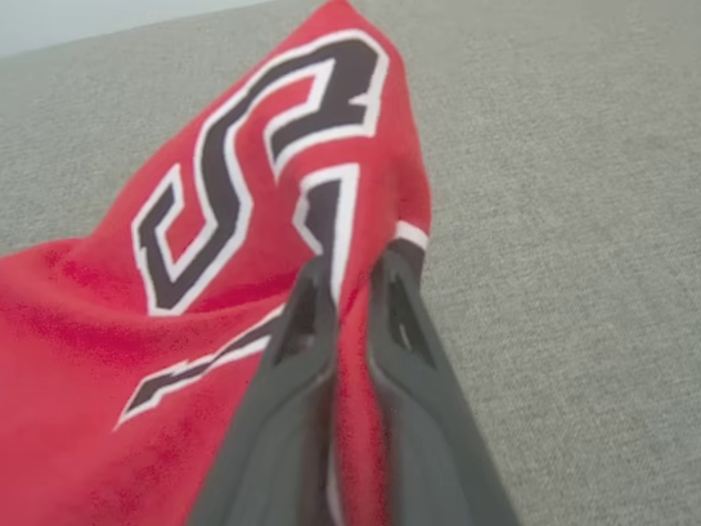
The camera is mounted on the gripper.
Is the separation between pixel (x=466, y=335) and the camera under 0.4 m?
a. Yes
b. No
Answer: a. Yes
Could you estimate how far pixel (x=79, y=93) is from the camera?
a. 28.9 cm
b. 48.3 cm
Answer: a. 28.9 cm
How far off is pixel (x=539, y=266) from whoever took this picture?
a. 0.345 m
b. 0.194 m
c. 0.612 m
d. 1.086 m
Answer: b. 0.194 m
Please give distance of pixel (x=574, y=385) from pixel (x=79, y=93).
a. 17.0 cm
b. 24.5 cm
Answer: b. 24.5 cm
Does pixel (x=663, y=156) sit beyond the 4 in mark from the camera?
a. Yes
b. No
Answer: a. Yes
